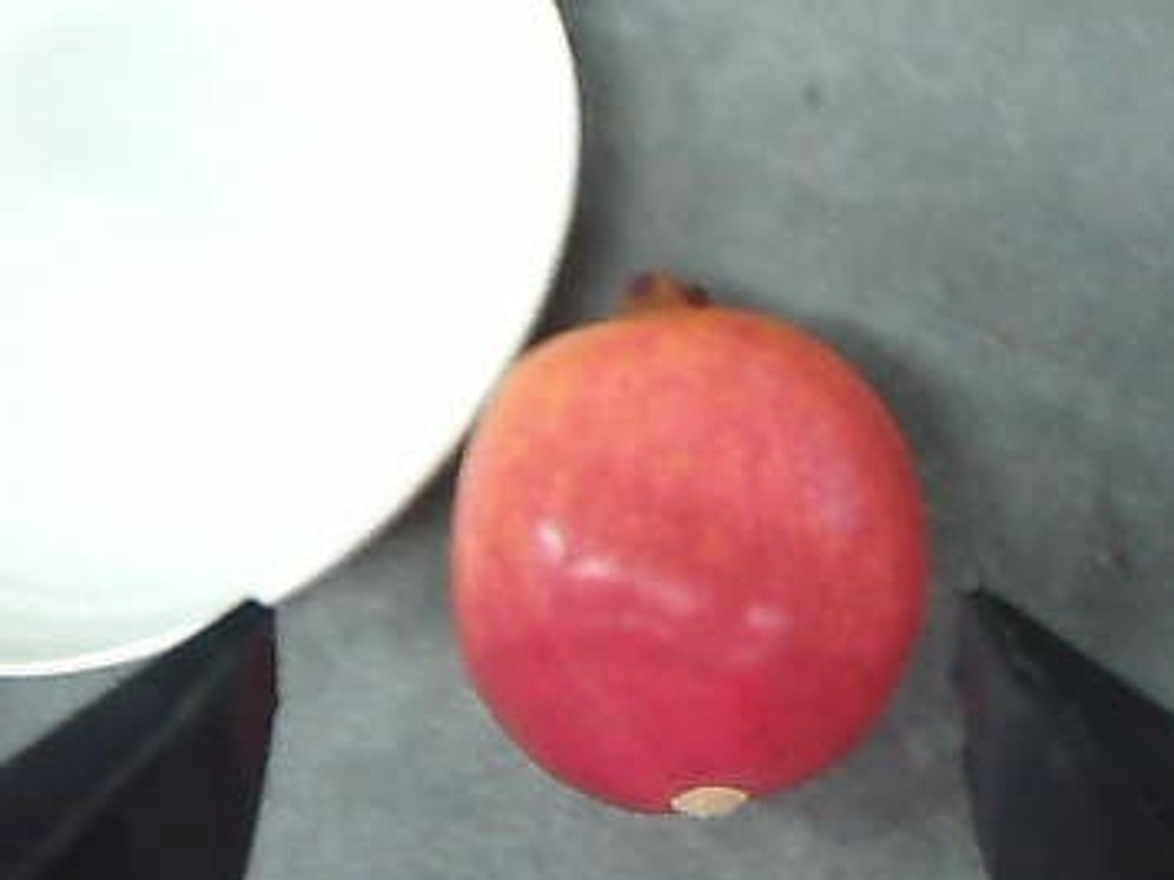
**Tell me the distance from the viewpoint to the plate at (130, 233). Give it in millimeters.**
343 millimeters

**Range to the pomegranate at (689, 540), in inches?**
8.3 inches

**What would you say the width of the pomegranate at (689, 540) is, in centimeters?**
7.3 centimeters

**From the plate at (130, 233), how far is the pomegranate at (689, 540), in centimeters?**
18.6 centimeters

